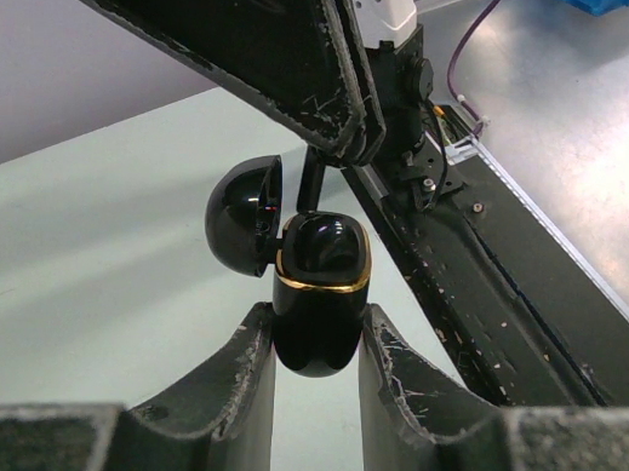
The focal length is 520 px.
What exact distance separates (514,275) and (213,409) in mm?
421

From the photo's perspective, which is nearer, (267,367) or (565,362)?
(267,367)

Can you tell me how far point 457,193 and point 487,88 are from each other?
0.182 meters

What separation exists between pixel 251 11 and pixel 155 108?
2.371ft

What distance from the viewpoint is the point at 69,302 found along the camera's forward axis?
537 mm

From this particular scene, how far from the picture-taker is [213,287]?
51.5 cm

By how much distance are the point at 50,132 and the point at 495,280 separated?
2.177 ft

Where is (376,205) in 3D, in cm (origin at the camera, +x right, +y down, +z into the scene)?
(6.6, -3.2, 55.2)

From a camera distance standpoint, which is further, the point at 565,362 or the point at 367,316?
the point at 565,362

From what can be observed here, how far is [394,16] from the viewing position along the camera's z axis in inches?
17.33

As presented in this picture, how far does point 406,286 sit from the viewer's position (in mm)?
475

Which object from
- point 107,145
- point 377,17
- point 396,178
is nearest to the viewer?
point 377,17

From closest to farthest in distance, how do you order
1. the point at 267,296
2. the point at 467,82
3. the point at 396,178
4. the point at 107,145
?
1. the point at 267,296
2. the point at 396,178
3. the point at 467,82
4. the point at 107,145

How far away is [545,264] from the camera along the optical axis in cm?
45.4

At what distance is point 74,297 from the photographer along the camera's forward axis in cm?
54.1

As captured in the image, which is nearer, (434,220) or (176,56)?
(176,56)

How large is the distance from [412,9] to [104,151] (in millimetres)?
444

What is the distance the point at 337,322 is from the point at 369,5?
39.5 centimetres

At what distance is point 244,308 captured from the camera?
492 mm

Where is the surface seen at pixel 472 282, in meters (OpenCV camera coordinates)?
(0.141, 0.042, 0.461)

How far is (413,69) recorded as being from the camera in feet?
1.572

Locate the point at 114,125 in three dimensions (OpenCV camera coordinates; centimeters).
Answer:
(-27.6, -15.2, 73.4)

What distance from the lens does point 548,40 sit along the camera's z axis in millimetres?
674
